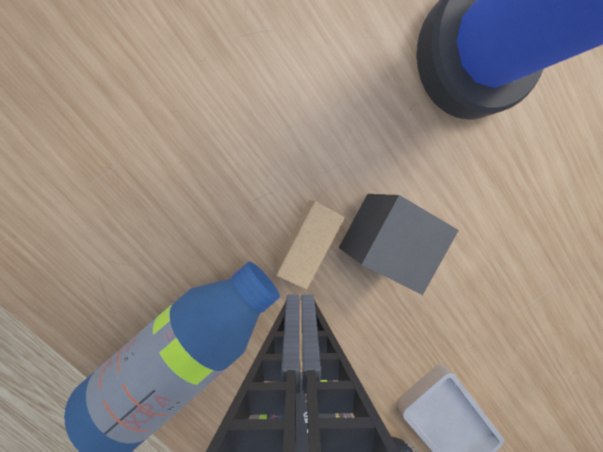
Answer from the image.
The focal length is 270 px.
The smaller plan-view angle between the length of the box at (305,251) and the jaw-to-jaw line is 61 degrees.
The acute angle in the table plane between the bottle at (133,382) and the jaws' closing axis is 40 degrees.
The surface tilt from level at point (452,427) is 0 degrees.
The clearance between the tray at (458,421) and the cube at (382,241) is 0.097 metres.
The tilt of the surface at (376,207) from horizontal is 90 degrees.
